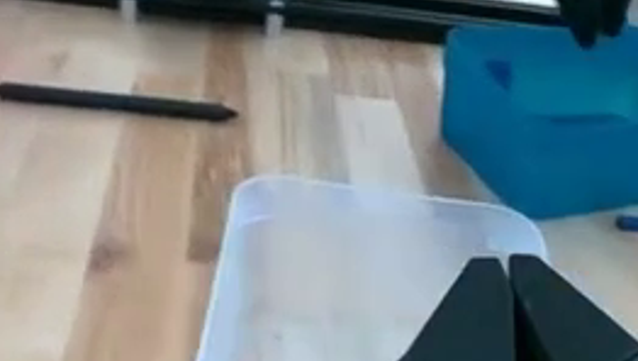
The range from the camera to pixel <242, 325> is 350 millimetres.
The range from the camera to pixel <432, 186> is 467 millimetres.
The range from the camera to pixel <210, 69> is 549 millimetres.
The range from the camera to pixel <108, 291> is 358 millimetres.
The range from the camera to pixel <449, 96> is 498 millimetres.
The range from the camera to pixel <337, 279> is 361 millimetres.
